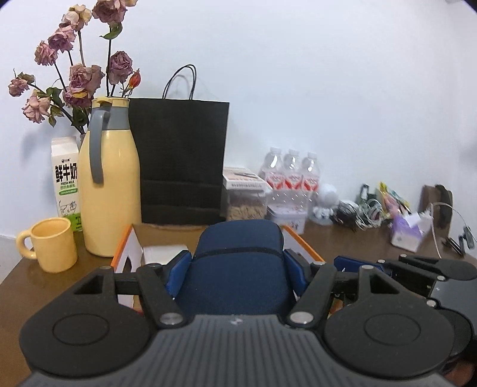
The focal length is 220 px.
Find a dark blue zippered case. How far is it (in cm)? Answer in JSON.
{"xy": [238, 268], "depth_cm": 12.5}
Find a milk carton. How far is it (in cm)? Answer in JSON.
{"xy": [65, 187], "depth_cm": 40.6}
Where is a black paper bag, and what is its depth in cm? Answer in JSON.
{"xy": [182, 160], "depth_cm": 51.1}
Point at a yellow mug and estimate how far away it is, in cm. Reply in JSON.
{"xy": [52, 243], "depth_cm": 28.4}
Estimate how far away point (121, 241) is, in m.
0.33
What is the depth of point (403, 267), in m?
0.16
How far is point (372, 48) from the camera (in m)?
0.60
